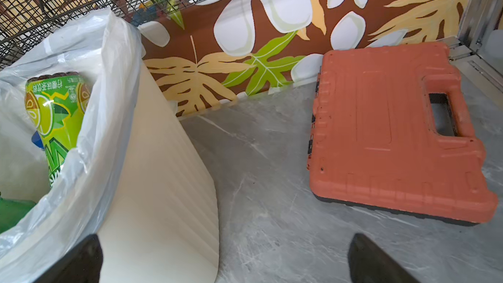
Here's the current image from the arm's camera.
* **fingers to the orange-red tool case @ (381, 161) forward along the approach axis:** 0.194 metres
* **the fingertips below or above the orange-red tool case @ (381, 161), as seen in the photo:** below
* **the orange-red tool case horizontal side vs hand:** right
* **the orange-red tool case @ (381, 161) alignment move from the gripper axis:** 0.205 metres right; 0.111 metres down
